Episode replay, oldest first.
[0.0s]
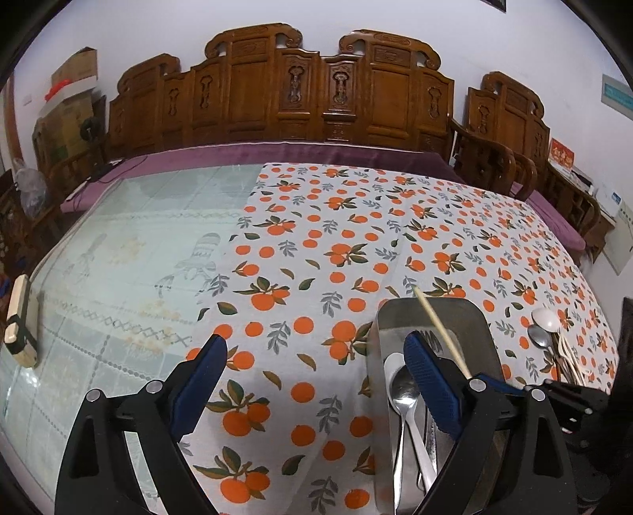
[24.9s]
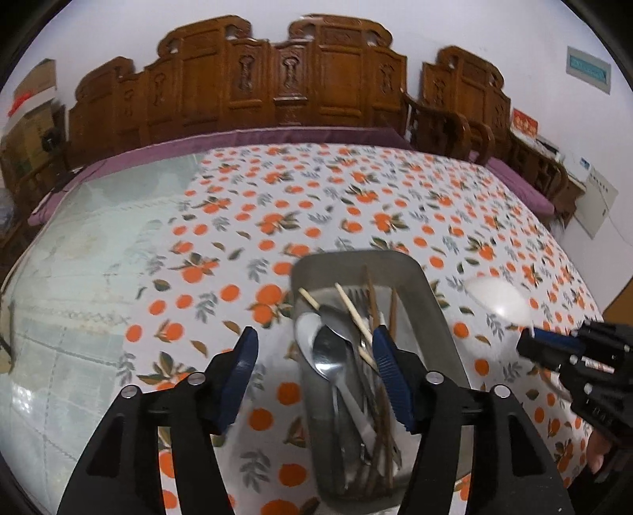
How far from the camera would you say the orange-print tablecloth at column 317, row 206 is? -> 364mm
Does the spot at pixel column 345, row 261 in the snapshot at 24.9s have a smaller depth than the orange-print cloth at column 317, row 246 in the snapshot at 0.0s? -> Yes
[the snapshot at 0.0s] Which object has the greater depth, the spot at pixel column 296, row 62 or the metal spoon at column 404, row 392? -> The spot at pixel column 296, row 62
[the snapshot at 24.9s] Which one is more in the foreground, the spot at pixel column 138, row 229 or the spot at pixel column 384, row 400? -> The spot at pixel column 384, row 400
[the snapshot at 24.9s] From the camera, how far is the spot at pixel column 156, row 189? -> 408mm
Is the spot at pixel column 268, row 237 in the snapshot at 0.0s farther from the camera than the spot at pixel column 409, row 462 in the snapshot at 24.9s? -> Yes
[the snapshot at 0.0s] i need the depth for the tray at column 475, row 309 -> 214mm
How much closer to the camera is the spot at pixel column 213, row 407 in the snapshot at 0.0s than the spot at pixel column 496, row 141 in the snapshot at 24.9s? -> 895mm
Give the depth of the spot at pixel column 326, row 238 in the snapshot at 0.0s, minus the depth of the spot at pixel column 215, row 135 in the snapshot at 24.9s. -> -588mm
